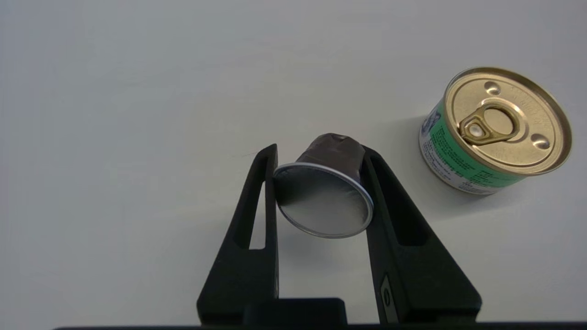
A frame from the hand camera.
Question: How wide is the tin can at (496, 129) where the fingers would close on it, in centimetres? Just the number.
Answer: 6.1

Question: How far does the tin can at (496, 129) lie from the point of view of this shot, in centimetres? Just the number.
Answer: 15.1

